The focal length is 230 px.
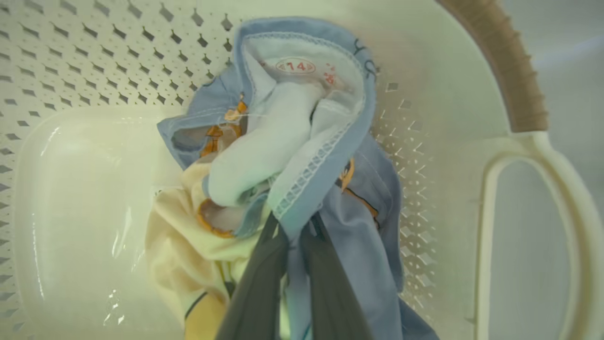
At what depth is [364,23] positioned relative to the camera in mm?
91

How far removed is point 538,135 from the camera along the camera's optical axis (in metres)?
0.07

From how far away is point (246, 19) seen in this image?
103 millimetres

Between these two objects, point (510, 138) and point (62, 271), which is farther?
point (62, 271)

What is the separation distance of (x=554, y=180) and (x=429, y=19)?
7.0 centimetres

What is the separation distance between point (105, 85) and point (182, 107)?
5.0 centimetres

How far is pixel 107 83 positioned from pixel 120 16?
0.222ft

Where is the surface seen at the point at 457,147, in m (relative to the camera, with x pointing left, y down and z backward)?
(-0.071, -0.007, -0.103)

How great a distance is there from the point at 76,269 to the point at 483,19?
0.28m

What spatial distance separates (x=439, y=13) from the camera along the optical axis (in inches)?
3.04

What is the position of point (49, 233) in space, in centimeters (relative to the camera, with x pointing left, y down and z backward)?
(18.8, 5.2, -16.5)

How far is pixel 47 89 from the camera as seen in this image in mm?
148

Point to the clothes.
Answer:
(308,146)

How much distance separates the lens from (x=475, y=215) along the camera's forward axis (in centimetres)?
9.7

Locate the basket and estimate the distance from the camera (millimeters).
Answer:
(519,85), 75 millimeters

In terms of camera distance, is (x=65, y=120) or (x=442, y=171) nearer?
(x=442, y=171)

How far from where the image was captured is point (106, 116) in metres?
0.17

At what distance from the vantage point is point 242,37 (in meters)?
0.10

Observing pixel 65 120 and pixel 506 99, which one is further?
pixel 65 120
